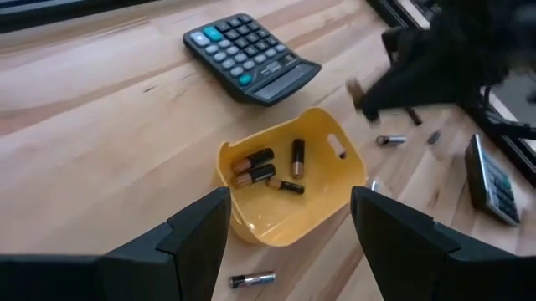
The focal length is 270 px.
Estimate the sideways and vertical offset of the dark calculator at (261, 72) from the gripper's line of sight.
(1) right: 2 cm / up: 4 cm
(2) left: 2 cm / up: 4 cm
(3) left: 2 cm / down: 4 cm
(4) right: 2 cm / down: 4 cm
2
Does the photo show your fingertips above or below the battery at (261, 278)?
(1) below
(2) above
2
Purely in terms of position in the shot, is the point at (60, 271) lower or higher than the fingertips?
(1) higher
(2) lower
2
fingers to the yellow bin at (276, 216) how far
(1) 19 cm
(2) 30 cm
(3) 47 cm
1
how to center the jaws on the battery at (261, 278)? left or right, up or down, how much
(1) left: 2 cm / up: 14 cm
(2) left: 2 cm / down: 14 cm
2
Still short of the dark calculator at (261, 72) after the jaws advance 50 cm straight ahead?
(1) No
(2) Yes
1
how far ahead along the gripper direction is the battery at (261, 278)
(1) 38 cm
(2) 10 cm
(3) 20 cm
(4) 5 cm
2
